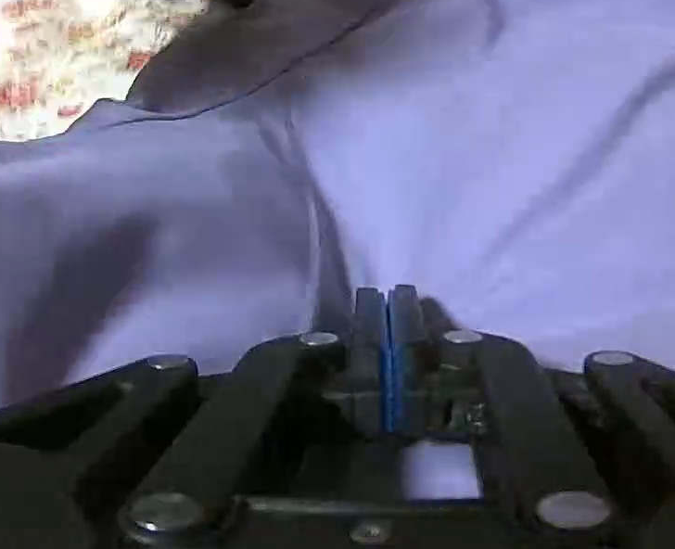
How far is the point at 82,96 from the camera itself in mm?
331

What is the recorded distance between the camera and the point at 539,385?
85mm

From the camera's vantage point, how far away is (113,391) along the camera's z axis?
86 millimetres

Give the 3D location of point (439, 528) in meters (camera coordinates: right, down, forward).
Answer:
(0.009, 0.024, 0.060)

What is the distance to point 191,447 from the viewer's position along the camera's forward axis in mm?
71

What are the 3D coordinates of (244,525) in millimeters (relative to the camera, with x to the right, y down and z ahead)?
(-9, 24, 61)

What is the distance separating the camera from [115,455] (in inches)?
2.78

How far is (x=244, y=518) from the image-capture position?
62 millimetres

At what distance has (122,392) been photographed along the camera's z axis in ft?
0.282

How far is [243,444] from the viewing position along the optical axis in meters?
0.072

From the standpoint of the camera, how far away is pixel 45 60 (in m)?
0.381
